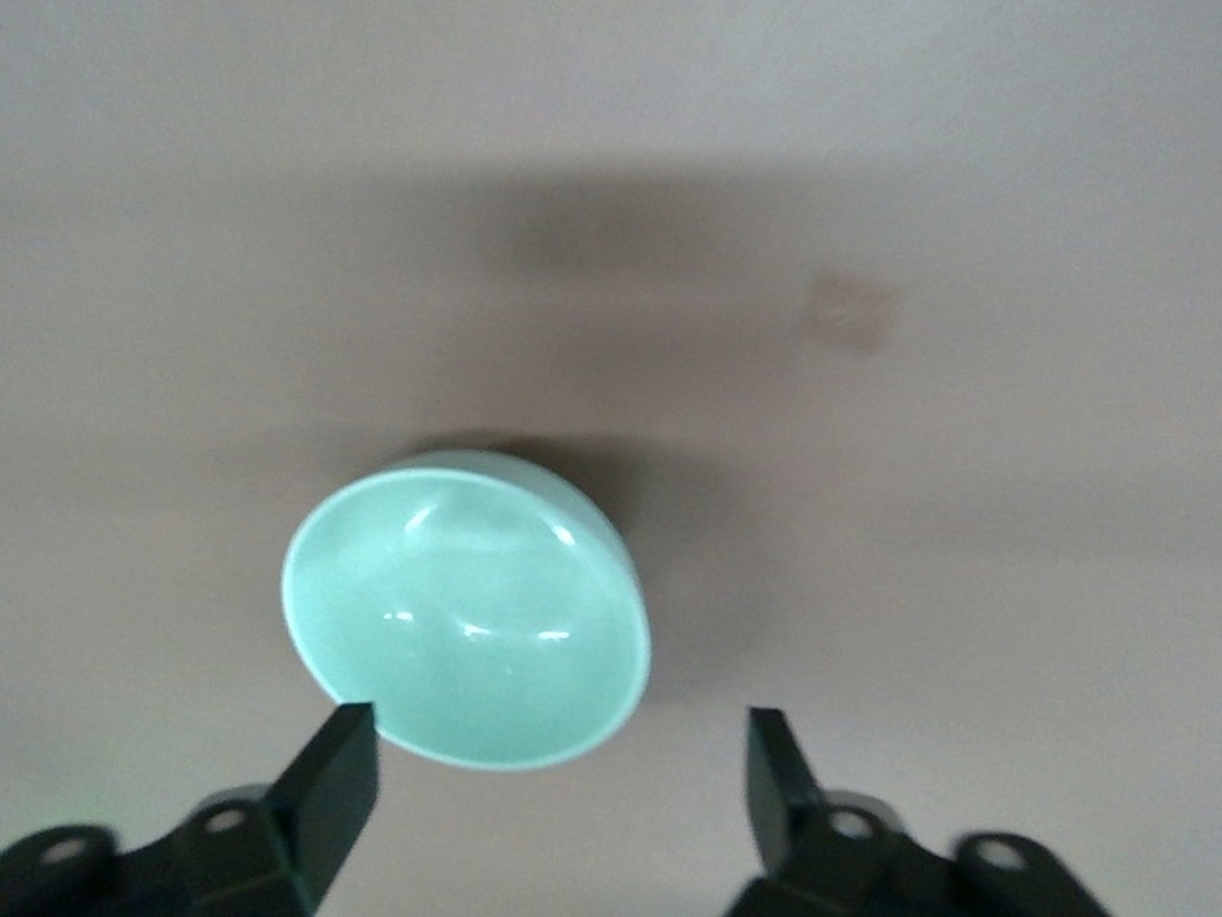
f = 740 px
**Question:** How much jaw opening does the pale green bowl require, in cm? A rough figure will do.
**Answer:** It's about 11 centimetres across.

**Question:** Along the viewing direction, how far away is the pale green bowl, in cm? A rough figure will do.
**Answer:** Around 29 centimetres.

